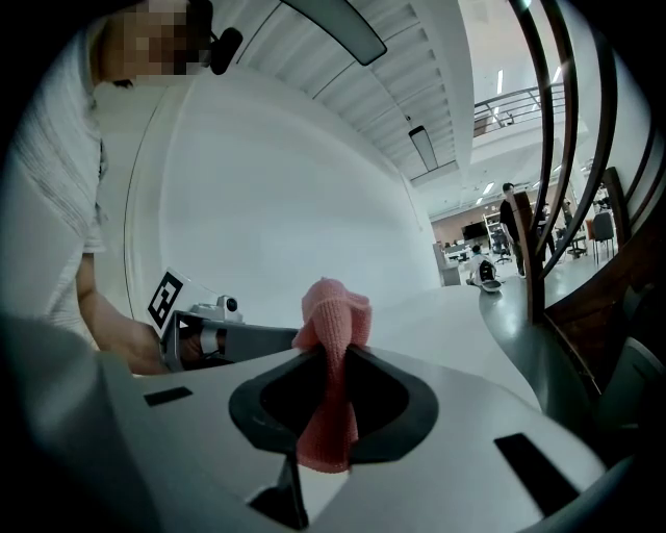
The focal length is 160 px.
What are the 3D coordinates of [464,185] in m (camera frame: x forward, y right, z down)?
(3.216, 3.447, -2.207)

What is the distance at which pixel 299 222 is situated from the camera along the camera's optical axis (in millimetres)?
616

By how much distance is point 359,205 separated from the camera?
103.4 cm

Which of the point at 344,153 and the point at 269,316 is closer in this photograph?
the point at 269,316

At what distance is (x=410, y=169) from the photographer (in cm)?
251.4

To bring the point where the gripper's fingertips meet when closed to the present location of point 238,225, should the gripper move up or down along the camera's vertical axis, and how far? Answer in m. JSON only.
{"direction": "up", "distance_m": 0.185}

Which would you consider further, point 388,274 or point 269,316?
point 388,274

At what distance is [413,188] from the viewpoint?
304.0 centimetres

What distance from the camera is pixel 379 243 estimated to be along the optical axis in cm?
112.6

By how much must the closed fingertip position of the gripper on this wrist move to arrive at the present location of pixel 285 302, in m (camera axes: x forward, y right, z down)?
(0.395, -0.160, 0.061)

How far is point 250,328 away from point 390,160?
9.481 ft

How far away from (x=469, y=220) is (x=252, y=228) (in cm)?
702.0

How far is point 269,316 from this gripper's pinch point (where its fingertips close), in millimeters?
404

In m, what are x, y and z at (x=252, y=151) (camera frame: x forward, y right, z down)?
(0.498, -0.335, -0.467)

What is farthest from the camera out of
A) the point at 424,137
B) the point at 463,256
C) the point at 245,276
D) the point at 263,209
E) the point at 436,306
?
the point at 463,256

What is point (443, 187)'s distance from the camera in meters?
3.275

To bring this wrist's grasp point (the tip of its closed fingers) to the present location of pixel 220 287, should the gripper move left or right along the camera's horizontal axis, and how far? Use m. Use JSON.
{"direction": "left", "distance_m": 0.298}

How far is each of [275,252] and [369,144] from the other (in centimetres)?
199.3

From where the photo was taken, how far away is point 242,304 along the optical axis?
393 millimetres

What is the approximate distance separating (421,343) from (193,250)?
717 mm

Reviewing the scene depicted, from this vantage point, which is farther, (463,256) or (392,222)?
(463,256)

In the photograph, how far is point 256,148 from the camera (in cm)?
51.5

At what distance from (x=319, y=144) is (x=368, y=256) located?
800mm

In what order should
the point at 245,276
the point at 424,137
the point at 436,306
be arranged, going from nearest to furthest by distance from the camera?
the point at 245,276 → the point at 436,306 → the point at 424,137

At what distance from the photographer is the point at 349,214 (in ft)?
2.980

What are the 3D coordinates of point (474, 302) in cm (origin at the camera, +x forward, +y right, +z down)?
(55.6, 61.4, 15.3)

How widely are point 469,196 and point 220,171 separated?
6.336 meters
